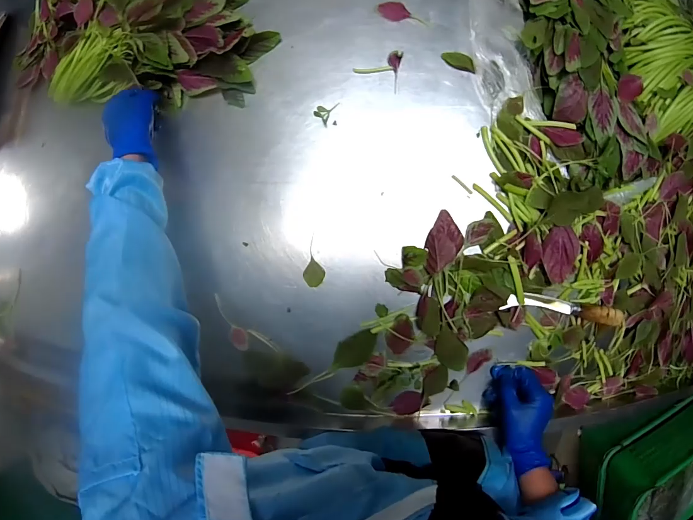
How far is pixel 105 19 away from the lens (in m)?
0.412

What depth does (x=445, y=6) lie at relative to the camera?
1.498 ft

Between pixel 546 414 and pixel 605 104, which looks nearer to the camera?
pixel 605 104

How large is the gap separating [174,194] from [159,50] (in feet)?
0.688

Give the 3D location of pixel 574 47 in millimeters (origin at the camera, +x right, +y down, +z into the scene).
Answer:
(300, -256, 377)

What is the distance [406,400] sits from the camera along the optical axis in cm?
52.8

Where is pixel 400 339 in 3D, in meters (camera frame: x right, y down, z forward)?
(0.073, 0.106, 0.508)

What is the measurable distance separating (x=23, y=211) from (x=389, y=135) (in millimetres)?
666

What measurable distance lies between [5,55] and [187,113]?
585 millimetres

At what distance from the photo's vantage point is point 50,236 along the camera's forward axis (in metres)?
0.539

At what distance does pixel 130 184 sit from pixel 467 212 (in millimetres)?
406

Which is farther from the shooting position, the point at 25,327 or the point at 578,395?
the point at 25,327

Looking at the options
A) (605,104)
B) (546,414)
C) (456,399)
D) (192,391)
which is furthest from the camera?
(456,399)

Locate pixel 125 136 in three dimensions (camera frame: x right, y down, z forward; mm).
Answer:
(-263, -144, 394)

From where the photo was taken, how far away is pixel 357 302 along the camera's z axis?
0.505 metres

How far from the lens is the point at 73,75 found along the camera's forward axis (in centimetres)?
43.6

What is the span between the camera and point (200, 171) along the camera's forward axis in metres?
0.505

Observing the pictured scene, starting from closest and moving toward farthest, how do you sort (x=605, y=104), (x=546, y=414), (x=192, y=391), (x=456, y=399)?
(x=192, y=391) < (x=605, y=104) < (x=546, y=414) < (x=456, y=399)

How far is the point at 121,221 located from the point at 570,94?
0.556m

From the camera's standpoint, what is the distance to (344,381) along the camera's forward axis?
52.3 cm

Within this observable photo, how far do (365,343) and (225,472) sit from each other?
1.071 feet

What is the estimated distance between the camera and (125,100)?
416 mm

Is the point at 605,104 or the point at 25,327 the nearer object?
the point at 605,104
